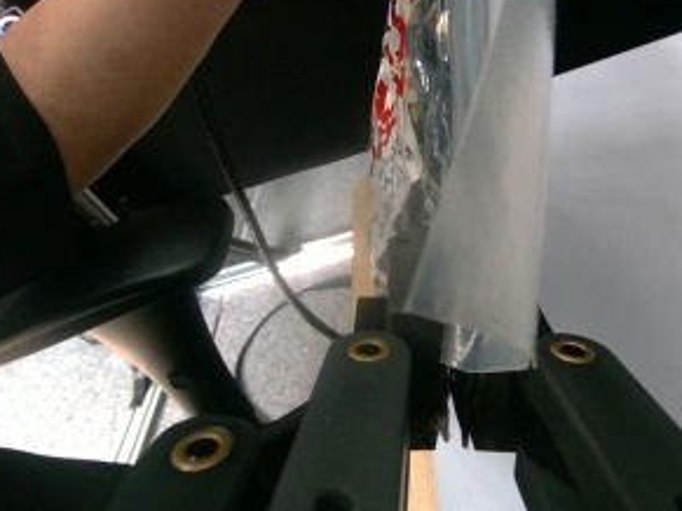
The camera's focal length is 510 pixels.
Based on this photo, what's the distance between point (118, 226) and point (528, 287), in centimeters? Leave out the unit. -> 38.7
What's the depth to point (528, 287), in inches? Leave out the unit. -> 3.2
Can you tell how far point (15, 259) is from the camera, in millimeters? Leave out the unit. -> 373
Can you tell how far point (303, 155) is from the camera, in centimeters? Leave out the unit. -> 120.4
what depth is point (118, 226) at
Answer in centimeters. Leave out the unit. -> 41.0
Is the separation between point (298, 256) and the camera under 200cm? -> yes
